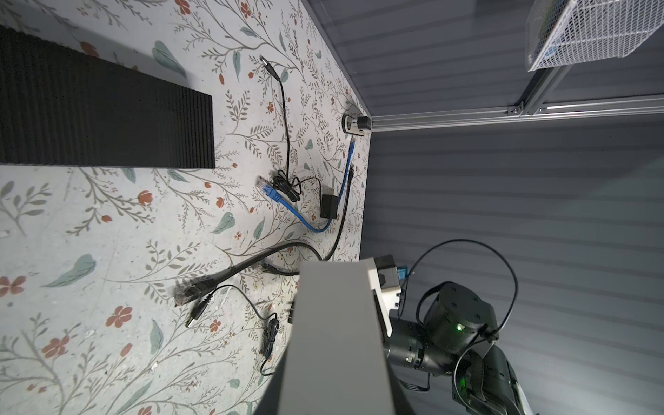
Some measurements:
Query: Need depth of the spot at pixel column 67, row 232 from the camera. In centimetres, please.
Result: 16.3 centimetres
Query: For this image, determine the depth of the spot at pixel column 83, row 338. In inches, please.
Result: 6.8 inches
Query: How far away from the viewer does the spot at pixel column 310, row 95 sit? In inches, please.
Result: 17.4 inches
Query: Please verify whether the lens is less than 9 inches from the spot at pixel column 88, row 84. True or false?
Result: true
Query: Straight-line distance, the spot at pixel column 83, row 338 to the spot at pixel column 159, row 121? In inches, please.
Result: 6.4 inches
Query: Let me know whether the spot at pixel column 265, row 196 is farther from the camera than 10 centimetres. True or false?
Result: true
